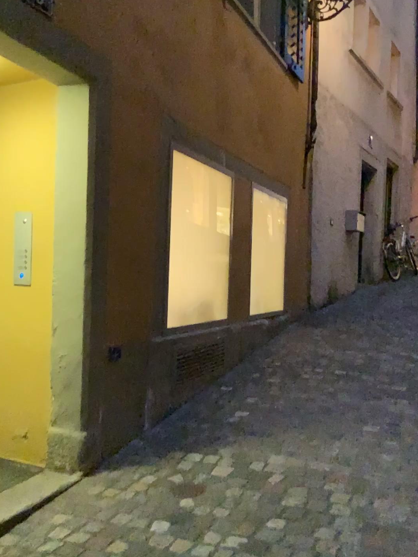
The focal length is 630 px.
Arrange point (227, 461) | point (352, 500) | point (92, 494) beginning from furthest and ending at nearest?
point (227, 461)
point (92, 494)
point (352, 500)

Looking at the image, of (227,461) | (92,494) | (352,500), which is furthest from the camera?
(227,461)

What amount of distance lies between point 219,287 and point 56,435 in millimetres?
2087

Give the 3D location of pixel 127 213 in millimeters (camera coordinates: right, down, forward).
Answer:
(-448, -358, 3470)

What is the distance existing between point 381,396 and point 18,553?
8.40 ft

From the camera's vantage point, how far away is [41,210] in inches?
131

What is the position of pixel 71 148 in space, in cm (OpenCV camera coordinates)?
(-70, -66, 320)

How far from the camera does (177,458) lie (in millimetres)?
3241

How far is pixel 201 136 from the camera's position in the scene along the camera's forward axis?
4.44 m

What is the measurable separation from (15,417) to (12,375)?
0.23 metres

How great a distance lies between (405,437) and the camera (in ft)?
11.0

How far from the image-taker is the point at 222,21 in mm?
4753

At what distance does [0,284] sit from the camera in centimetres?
347

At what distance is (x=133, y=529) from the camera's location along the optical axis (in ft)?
8.22

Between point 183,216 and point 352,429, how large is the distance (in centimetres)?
175

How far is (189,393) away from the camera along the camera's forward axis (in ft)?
14.3

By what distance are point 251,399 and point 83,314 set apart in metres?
1.50

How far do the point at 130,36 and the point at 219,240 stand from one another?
1.86 metres

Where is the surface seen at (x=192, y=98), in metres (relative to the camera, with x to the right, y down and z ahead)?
(-0.11, -1.22, 4.26)

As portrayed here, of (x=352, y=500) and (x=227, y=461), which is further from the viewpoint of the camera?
(x=227, y=461)

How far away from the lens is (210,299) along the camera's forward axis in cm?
479

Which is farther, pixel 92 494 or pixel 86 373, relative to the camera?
pixel 86 373
